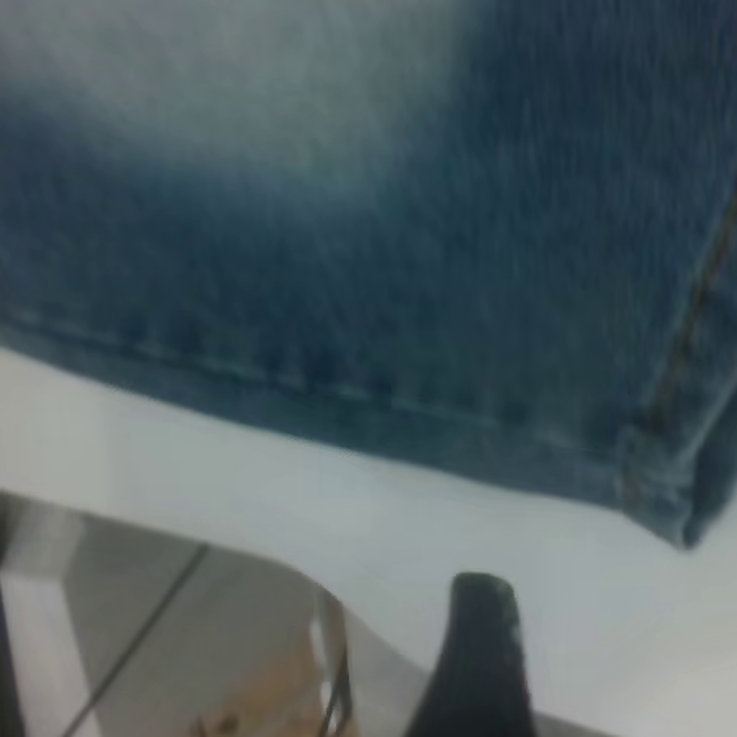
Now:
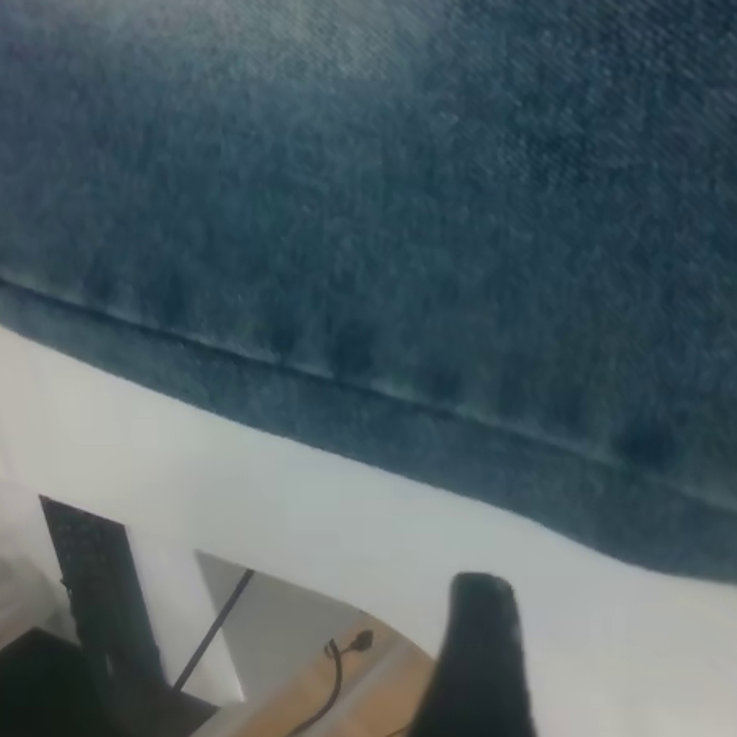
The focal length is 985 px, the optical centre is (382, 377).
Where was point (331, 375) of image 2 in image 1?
[306, 386]
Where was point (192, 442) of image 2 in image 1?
[186, 443]
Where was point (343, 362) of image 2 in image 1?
[314, 378]
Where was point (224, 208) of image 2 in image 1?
[238, 276]
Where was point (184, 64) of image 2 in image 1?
[220, 184]
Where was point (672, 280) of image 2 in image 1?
[520, 323]
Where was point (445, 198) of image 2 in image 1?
[390, 274]
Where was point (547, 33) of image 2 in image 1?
[455, 185]
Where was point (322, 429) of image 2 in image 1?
[296, 423]
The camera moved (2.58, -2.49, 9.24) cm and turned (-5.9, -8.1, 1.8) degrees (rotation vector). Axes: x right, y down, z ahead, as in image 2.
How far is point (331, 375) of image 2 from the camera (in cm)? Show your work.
In image 1: (306, 386)
Lens distortion: small
Without the rotation = (306, 386) rotated by (5.9, 8.1, -1.8) degrees = (444, 284)
Parallax in x = 444 − 331 = 113 px
Pixels from centre = 444 − 382 = 62 px
Depth = (focal length × move right − pixels from centre × move ahead) / parallax = (985 × 2.58 − 62 × 9.24) / 113 = (2541.3 − 572.88) / 113 = 1968.42 / 113 = 17.4 cm
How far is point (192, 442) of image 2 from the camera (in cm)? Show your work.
In image 1: (186, 443)
Lens distortion: small
Without the rotation = (186, 443) rotated by (5.9, 8.1, -1.8) degrees = (329, 345)
Parallax in x = 329 − 192 = 137 px
Pixels from centre = 329 − 382 = -53 px
Depth = (focal length × move right − pixels from centre × move ahead) / parallax = (985 × 2.58 − (-53) × 9.24) / 137 = (2541.3 − (-489.72)) / 137 = 3031.02 / 137 = 22.1 cm
